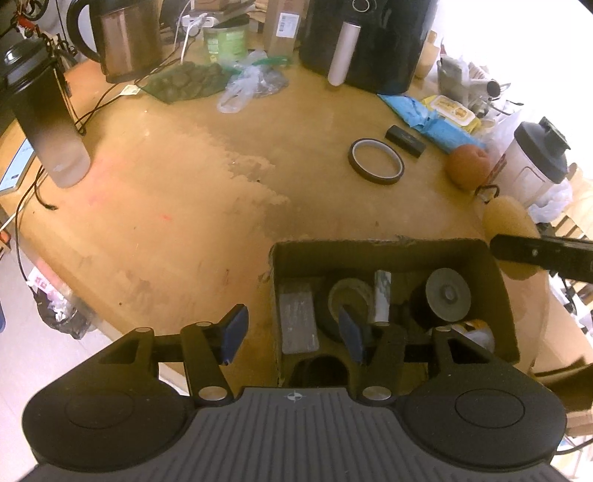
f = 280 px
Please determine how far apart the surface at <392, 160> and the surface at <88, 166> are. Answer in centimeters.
~47.9 centimetres

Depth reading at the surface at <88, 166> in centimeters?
~32.9 centimetres

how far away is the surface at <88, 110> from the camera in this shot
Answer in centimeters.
~40.9 centimetres

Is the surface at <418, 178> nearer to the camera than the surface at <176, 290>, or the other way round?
The surface at <176, 290>

